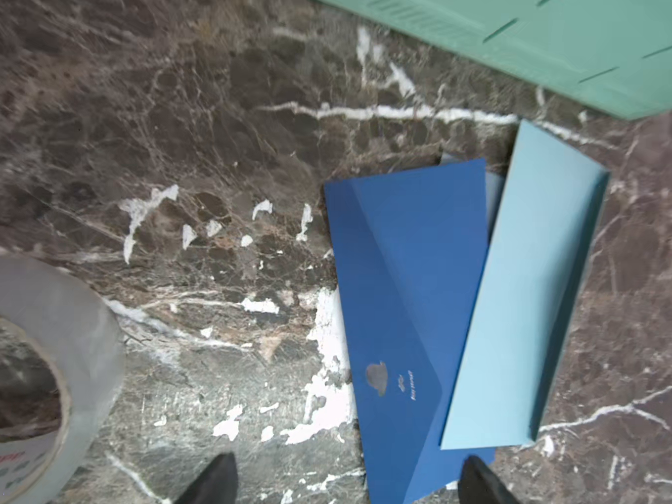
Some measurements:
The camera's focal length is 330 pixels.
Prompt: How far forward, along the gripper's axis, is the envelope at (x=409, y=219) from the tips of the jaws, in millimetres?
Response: Roughly 136 mm.

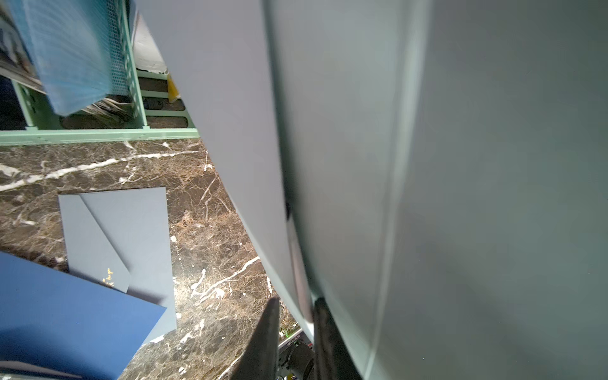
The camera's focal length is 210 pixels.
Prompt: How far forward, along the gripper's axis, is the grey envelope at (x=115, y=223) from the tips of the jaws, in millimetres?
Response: Roughly 174 mm.

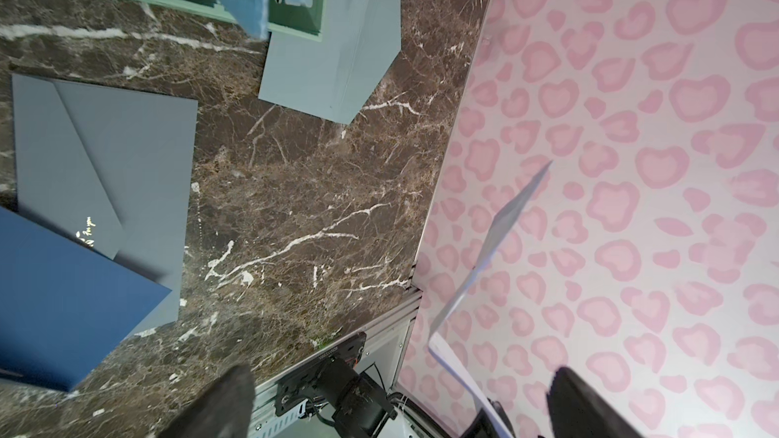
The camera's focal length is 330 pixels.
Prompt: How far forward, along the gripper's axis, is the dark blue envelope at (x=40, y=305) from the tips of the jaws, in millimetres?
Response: Roughly 132 mm.

